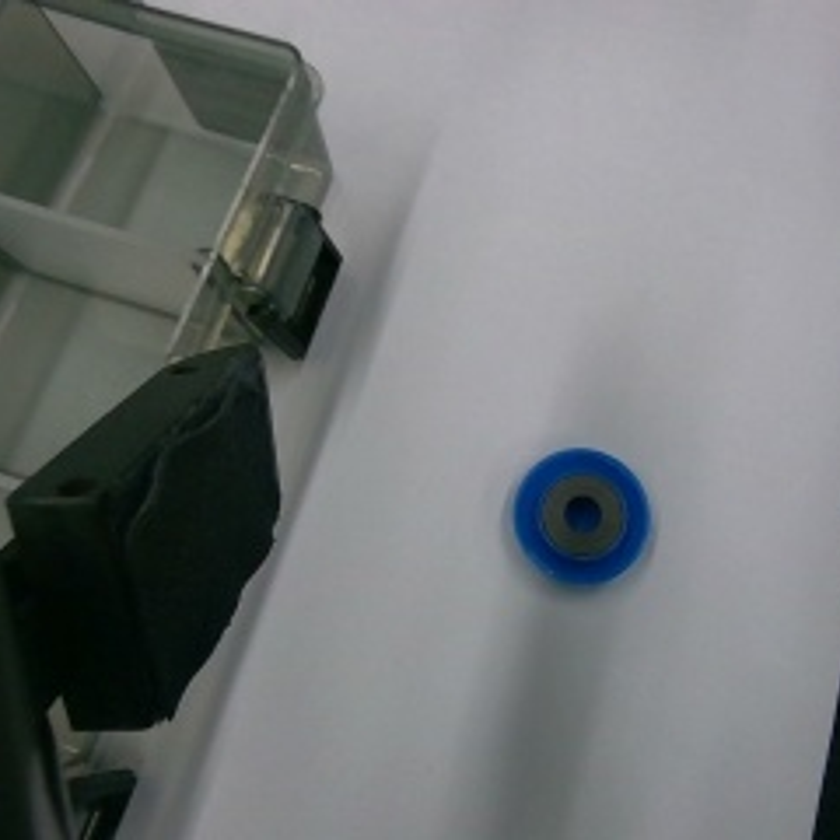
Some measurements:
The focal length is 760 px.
- the blue disc camera range: 168 millimetres
- estimated width of the blue disc: 29 millimetres
